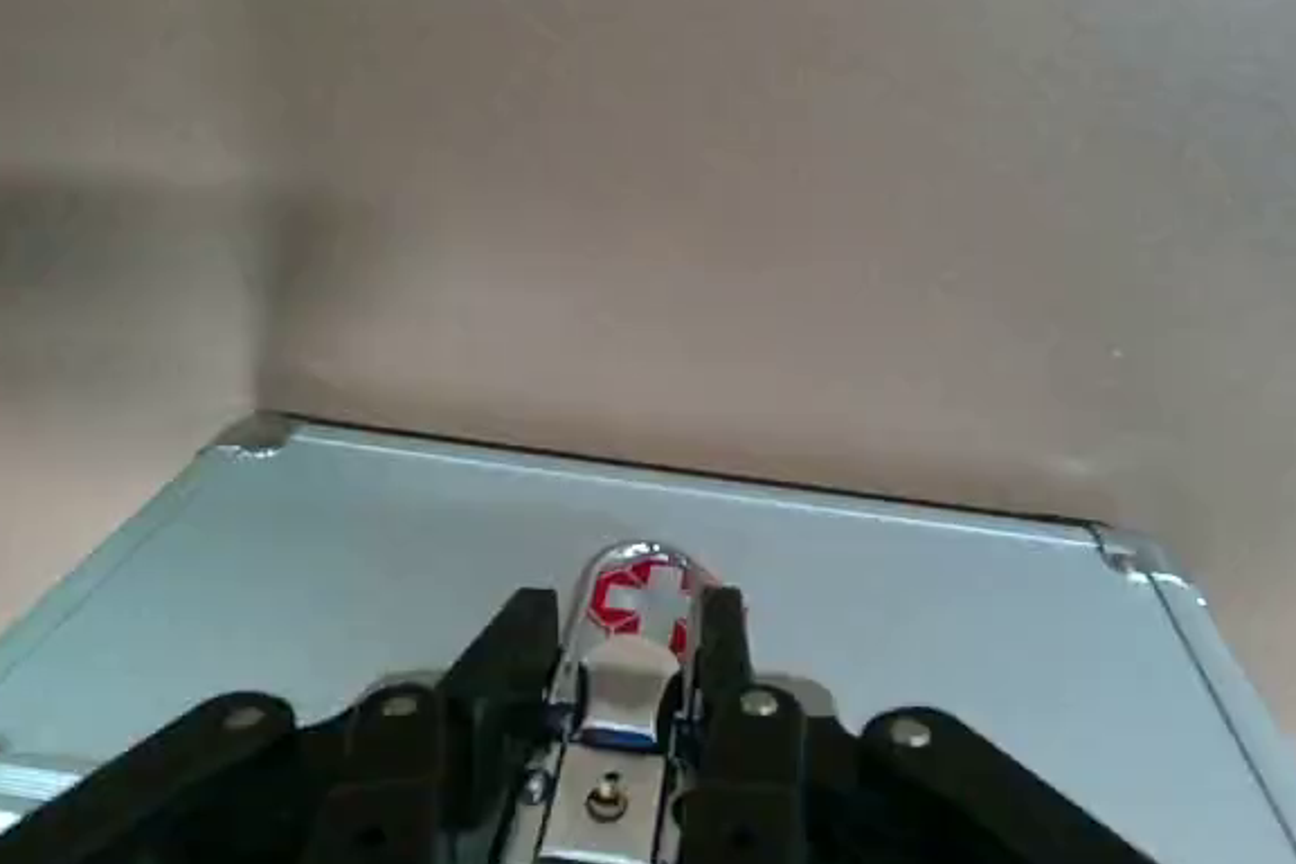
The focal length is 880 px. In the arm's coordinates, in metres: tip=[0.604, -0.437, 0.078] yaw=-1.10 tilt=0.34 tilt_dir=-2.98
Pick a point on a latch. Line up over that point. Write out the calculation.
Latch: pixel (637, 610)
Where the gripper would land: (626, 632)
Error right in the picture ~ -0.001 m
Error up in the picture ~ -0.008 m, after correcting for the viewing angle (in raw pixels, the point is above the landing spot)
Picture right, in the arm's axes = (cos(yaw), sin(yaw)) = (cos(-1.10), sin(-1.10)) = (0.454, -0.891)
Picture up, in the arm's axes = (-sin(yaw), cos(yaw)) = (0.891, 0.454)
Move = error right * picture right + error up * picture up = -0.001 * (0.454, -0.891) + (-0.008) * (0.891, 0.454) = (-0.008, -0.003) m
New position = tip + move = (0.604, -0.437) + (-0.008, -0.003) = (0.596, -0.440) m
Distance to move = sqrt((-0.008)**2 + (-0.003)**2) = 0.009 m
Lined up before moving (within 0.02 m)? 0.009 < 0.02, so yes
